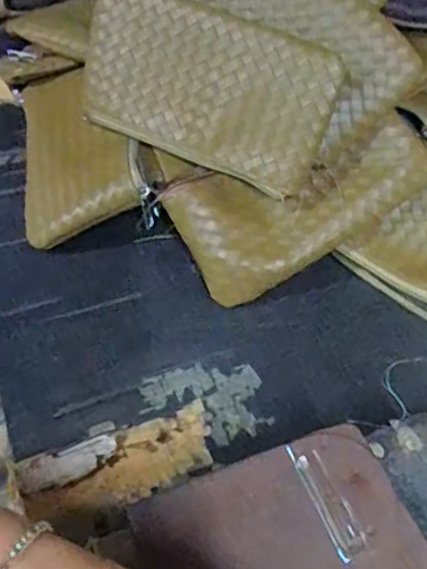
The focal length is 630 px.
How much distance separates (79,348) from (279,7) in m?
0.300

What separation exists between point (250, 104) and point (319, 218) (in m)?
0.103

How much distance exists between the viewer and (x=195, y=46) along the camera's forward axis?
460 millimetres

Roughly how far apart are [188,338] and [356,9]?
0.277m

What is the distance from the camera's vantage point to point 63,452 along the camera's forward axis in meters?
0.419

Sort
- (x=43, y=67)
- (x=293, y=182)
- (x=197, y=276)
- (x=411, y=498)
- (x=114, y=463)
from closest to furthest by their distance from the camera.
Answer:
(x=411, y=498)
(x=114, y=463)
(x=293, y=182)
(x=197, y=276)
(x=43, y=67)

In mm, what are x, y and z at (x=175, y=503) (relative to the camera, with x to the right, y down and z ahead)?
(-19, 111, 325)

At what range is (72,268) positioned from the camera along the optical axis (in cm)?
51.7

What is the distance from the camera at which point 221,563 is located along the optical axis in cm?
30.9

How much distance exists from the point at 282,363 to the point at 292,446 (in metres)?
0.128

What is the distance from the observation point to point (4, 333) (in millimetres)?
480

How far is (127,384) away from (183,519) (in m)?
0.151

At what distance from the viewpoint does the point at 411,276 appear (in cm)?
49.7

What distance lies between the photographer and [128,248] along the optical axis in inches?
20.91

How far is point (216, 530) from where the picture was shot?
0.316 meters

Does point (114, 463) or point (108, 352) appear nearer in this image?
point (114, 463)

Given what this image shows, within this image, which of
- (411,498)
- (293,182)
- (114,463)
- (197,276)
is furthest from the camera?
(197,276)

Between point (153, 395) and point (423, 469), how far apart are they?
0.186 meters

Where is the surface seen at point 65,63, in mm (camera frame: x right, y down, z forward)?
(-142, -211, 588)

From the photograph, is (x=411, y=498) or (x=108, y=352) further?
(x=108, y=352)

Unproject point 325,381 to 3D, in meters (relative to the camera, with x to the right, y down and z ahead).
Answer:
(0.081, 0.071, 0.461)

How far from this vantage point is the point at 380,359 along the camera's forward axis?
0.473 metres

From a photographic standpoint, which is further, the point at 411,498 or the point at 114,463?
the point at 114,463
